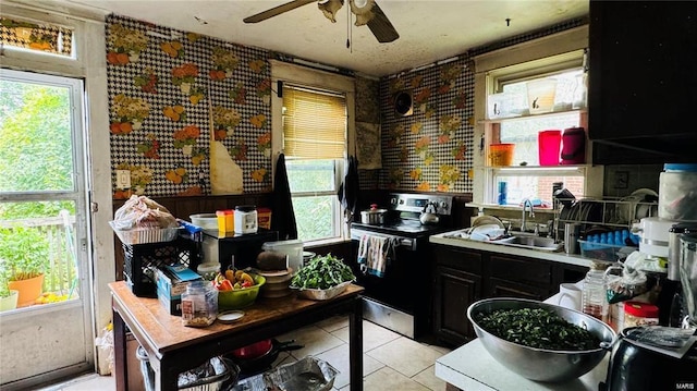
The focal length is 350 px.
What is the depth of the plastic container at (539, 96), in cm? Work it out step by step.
Edge pixels: (540, 79), (540, 113)
Physical size ~ 27.2 cm
Size in pixels = 113 - 79 = 34 px
Depth = focal length * physical size / size in pixels = 350 * 27.2 / 34 = 280.0 cm
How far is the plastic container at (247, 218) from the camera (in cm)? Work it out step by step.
Edge pixels: (246, 205), (246, 234)
Physical size ~ 15.7 cm
Size in pixels = 234 - 205 = 29 px
Depth = focal length * physical size / size in pixels = 350 * 15.7 / 29 = 189.5 cm
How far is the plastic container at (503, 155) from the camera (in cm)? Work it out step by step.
Edge pixels: (488, 155), (513, 155)
Physical size ~ 21.1 cm
Size in pixels = 513 - 488 = 25 px
Depth = focal length * physical size / size in pixels = 350 * 21.1 / 25 = 295.4 cm
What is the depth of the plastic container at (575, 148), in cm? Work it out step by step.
Edge pixels: (574, 127), (572, 164)
Physical size ~ 27.2 cm
Size in pixels = sqrt((574 - 572)**2 + (164 - 127)**2) = 37 px
Depth = focal length * physical size / size in pixels = 350 * 27.2 / 37 = 257.3 cm
